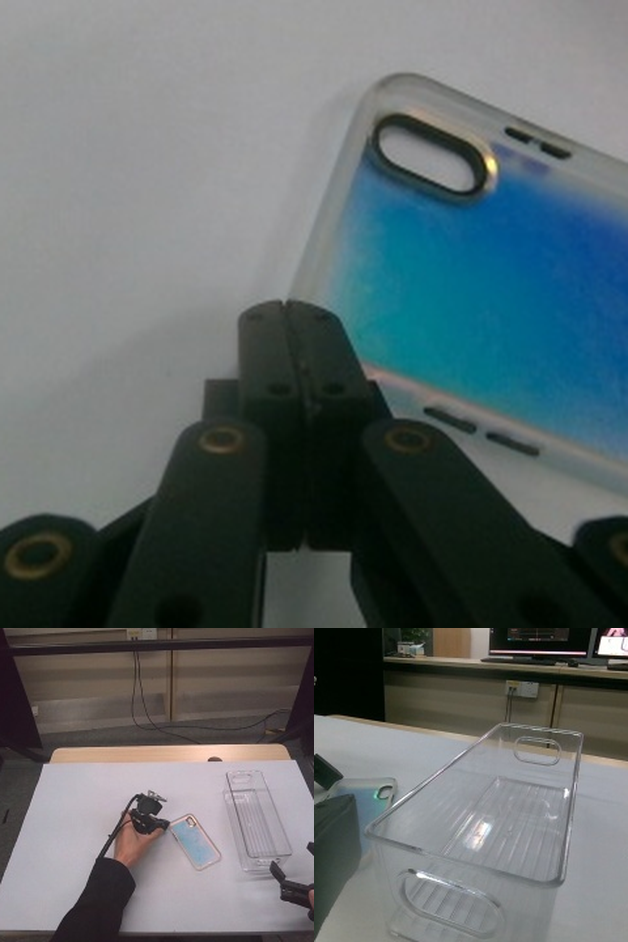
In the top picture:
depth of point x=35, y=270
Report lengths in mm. 107 mm
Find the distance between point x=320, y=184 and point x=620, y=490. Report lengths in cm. 8.5 cm
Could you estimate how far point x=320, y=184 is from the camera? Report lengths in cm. 13.3 cm
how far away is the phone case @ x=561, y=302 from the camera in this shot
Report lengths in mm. 139 mm
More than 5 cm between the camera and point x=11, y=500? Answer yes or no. Yes
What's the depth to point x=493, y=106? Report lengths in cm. 15.5 cm
